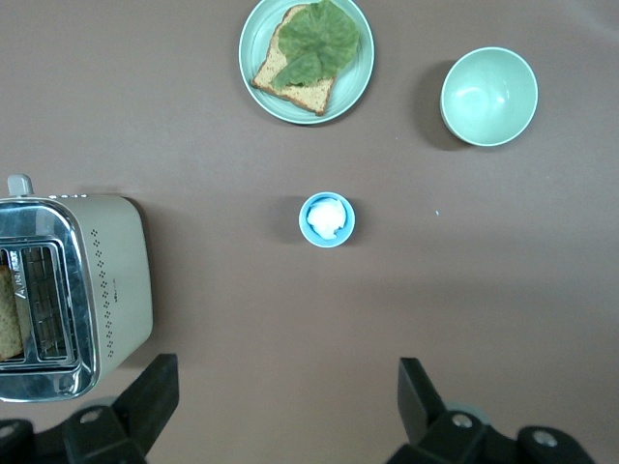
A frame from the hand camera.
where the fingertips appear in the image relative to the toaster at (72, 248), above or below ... below
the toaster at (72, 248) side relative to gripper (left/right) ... left
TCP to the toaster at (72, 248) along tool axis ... 10.8 inches
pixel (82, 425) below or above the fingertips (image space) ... below
